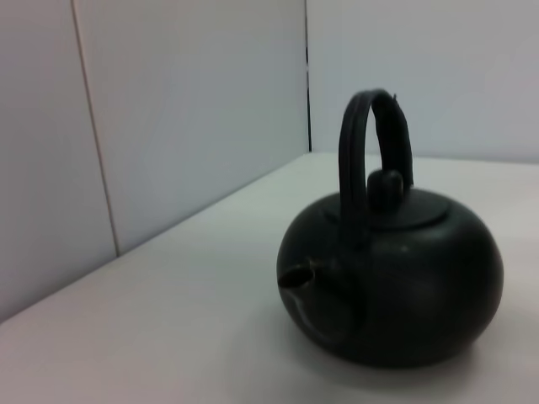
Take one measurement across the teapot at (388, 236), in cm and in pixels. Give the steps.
Actual size ≈ 11.9 cm
Opposite edges: (285, 308), (445, 197)
Apparent size = √((445 − 285)² + (308 − 197)²) = 195 px
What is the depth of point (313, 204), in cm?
32.9
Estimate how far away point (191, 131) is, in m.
0.56
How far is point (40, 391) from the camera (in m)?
0.31
